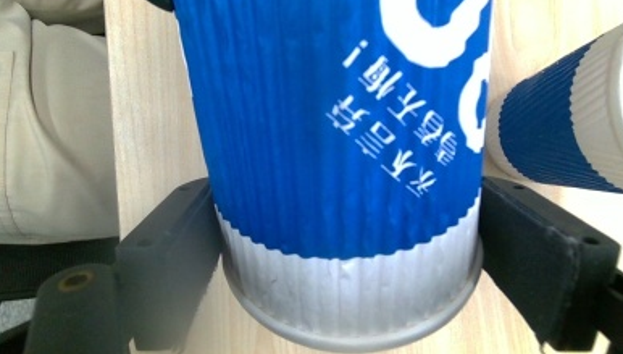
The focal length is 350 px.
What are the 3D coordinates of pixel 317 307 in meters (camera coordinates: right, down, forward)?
(0.001, 0.026, 0.070)

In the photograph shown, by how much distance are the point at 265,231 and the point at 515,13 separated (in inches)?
8.75

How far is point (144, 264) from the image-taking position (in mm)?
64

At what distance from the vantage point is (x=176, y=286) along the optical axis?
7.0 cm

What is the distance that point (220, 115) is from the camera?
6.0 cm

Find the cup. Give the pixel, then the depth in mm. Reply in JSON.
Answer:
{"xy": [336, 144], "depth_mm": 55}

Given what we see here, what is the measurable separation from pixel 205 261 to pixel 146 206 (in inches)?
4.64

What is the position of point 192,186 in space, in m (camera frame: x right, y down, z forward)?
(-0.030, 0.002, 0.089)

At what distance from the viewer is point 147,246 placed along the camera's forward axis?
65mm

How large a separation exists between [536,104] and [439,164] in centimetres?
12.9

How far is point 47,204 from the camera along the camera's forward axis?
0.260 metres

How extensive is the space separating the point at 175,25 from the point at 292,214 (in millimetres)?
169

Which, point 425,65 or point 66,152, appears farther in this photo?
point 66,152

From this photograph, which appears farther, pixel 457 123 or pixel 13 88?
pixel 13 88

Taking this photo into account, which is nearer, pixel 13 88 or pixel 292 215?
pixel 292 215

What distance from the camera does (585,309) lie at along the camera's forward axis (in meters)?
0.067

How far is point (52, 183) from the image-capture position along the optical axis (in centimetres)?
25.5

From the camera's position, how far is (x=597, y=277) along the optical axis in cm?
6.5
